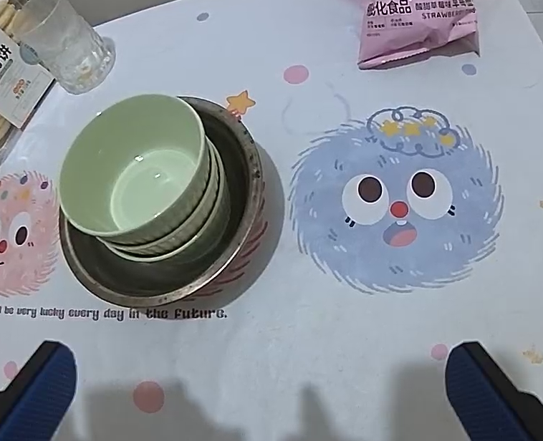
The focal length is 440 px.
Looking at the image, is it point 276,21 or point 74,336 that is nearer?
point 74,336

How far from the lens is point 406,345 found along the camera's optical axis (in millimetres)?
308

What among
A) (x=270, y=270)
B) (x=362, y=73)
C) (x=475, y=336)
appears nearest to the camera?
(x=475, y=336)

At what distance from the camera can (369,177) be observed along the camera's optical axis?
0.359 m

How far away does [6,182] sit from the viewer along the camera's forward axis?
45.4cm

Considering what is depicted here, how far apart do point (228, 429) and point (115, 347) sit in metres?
0.122

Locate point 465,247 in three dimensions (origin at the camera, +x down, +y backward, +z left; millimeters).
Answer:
(21, -322, -152)

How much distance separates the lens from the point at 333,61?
1.340 ft

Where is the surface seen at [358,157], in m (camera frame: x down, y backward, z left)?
(-0.054, -0.368, -0.074)

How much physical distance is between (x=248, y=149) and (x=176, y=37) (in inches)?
9.12

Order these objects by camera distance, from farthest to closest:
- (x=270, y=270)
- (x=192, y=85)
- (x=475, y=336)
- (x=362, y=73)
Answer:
(x=192, y=85) > (x=362, y=73) > (x=270, y=270) > (x=475, y=336)

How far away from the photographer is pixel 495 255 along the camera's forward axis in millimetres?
314

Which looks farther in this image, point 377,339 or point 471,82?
point 471,82

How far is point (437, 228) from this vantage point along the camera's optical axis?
33.2 cm

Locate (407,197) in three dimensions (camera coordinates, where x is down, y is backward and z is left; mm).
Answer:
(-19, -347, -110)

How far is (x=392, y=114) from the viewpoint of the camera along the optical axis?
1.229 ft

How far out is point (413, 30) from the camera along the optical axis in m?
0.353

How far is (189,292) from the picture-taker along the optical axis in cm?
30.5

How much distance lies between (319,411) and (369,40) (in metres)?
0.318

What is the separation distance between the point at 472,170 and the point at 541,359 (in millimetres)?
164

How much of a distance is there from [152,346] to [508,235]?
0.305m

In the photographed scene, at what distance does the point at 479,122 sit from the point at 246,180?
0.698 ft
